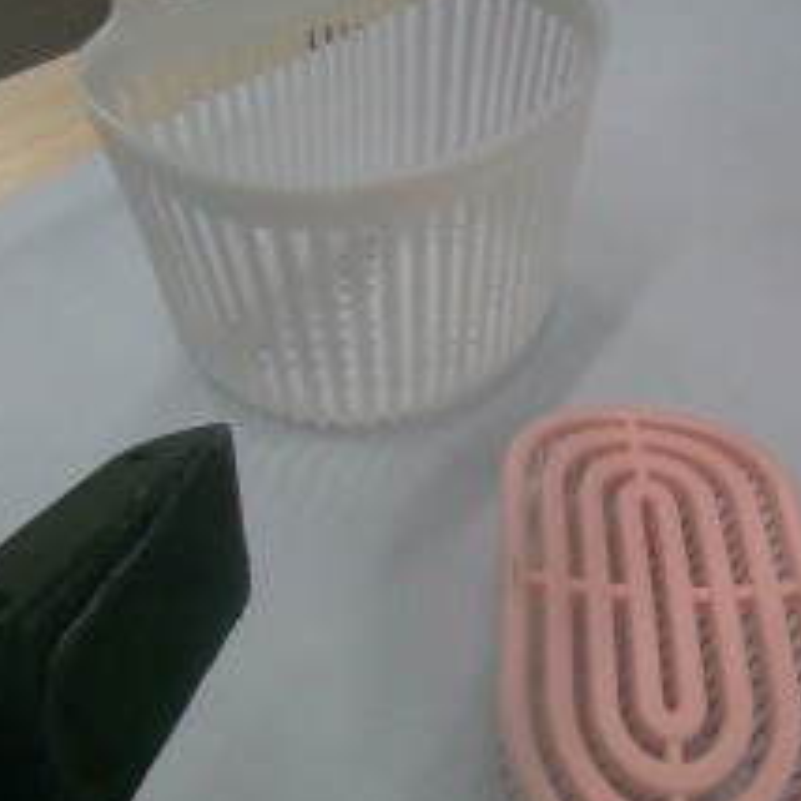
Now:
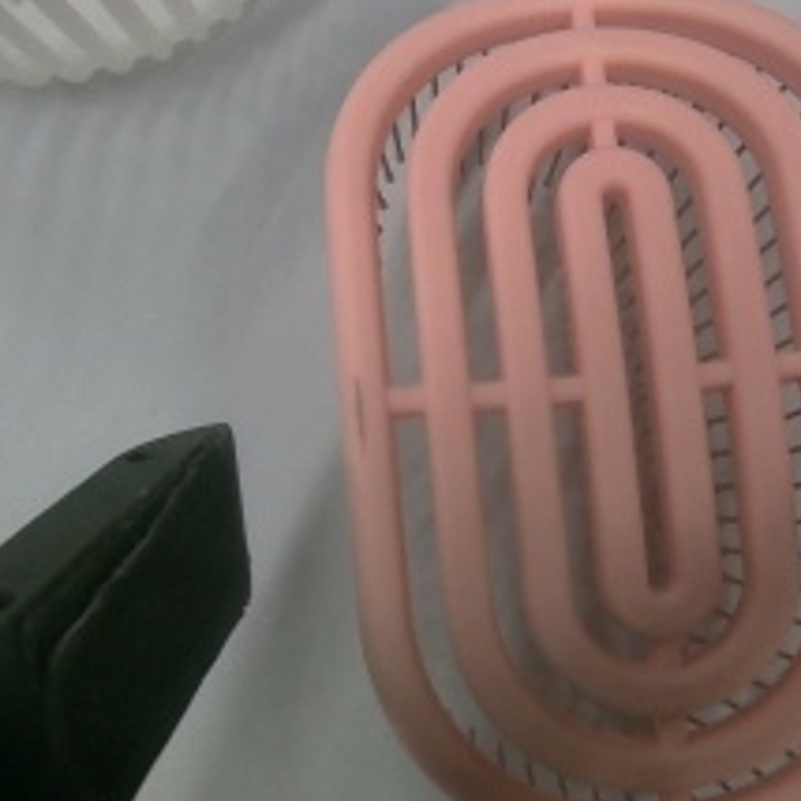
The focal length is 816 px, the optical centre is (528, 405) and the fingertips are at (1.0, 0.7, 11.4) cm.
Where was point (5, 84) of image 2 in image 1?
[300, 424]
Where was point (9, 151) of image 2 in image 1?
[290, 460]
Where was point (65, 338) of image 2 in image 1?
[299, 564]
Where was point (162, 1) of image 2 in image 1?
[387, 393]
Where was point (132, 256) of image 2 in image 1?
[350, 524]
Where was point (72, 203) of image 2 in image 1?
[320, 491]
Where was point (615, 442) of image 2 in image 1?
[646, 623]
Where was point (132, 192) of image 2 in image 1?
[356, 490]
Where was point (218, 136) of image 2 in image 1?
[411, 468]
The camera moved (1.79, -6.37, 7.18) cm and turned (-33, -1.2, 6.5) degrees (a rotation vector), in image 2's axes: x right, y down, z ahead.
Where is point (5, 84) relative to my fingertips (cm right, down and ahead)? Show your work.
Match in image 1: (300, 424)
Lens distortion: small
Corrected for the turn = (300, 424) rotated by (33, 1.2, -6.5) degrees = (258, -63)
Disparity in x = 258 − 5 = 253 px
Pixels from centre = 258 − 528 = -270 px
Depth = (focal length × move right − pixels from centre × move ahead) ÷ disparity = (816 × 1.79 − (-270) × 7.18) ÷ 253 = (1460.64 − (-1938.6)) ÷ 253 = 3399.24 ÷ 253 = 13.4 cm
Right of the camera = (x − centre x) × depth ÷ focal length = (5 − 528) × 13.4 ÷ 816 = -8.6 cm
Down from the camera = (y − centre y) × depth ÷ focal length = (84 − 405) × 13.4 ÷ 816 = -5.3 cm
Offset = (right, down, depth) − fingertips = (-8.6, -5.3, 13.4) − (1.0, 0.7, 11.4) = (-9.6, -6.0, 2.0) cm
Between the fingers? no
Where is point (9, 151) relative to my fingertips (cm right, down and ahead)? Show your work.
Match in image 1: (290, 460)
Lens distortion: small
Corrected for the turn = (290, 460) rotated by (33, 1.2, -6.5) degrees = (258, -16)
Disparity in x = 258 − 9 = 249 px
Pixels from centre = 258 − 528 = -270 px
Depth = (focal length × move right − pixels from centre × move ahead) ÷ disparity = (816 × 1.79 − (-270) × 7.18) ÷ 249 = (1460.64 − (-1938.6)) ÷ 249 = 3399.24 ÷ 249 = 13.7 cm
Right of the camera = (x − centre x) × depth ÷ focal length = (9 − 528) × 13.7 ÷ 816 = -8.7 cm
Down from the camera = (y − centre y) × depth ÷ focal length = (151 − 405) × 13.7 ÷ 816 = -4.3 cm
Offset = (right, down, depth) − fingertips = (-8.7, -4.3, 13.7) − (1.0, 0.7, 11.4) = (-9.7, -5.0, 2.3) cm
Between the fingers? no
